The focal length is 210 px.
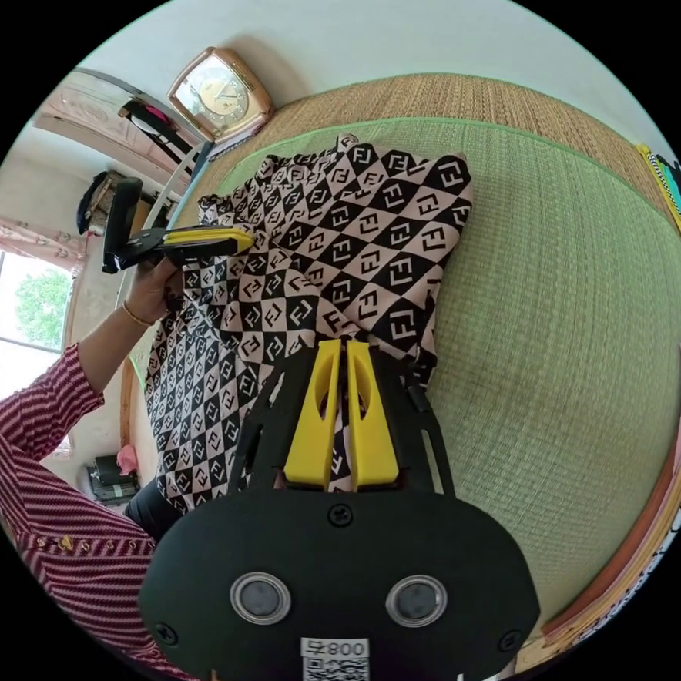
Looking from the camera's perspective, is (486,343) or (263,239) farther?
(263,239)

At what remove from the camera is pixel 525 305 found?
0.166 m

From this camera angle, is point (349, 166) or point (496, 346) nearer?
point (496, 346)

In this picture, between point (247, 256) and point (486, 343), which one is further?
point (247, 256)

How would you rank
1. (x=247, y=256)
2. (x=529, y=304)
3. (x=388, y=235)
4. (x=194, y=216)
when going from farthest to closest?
(x=194, y=216) > (x=247, y=256) > (x=388, y=235) > (x=529, y=304)

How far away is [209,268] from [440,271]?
0.372 meters

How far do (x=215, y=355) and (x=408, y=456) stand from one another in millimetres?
358

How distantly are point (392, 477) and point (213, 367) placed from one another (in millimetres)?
355

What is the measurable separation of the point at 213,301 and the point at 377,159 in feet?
1.133

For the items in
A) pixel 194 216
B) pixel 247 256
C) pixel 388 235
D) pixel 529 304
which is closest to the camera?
pixel 529 304

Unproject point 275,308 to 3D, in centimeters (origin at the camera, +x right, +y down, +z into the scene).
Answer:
(-8.2, -4.1, 26.3)

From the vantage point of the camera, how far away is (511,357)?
0.545 ft

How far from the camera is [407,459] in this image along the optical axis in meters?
0.062

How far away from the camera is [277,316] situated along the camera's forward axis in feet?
0.852

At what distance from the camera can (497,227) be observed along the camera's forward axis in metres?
0.187

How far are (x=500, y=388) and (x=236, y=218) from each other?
0.501 metres

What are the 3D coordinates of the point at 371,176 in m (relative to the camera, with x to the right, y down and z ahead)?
(0.044, -0.232, 0.254)

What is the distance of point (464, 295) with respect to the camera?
0.640ft

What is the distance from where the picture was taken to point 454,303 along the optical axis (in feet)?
0.650

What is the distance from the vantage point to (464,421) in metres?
0.174

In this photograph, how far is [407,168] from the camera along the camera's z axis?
0.756 ft

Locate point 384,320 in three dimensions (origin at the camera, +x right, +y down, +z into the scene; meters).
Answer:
(0.041, -0.019, 0.198)
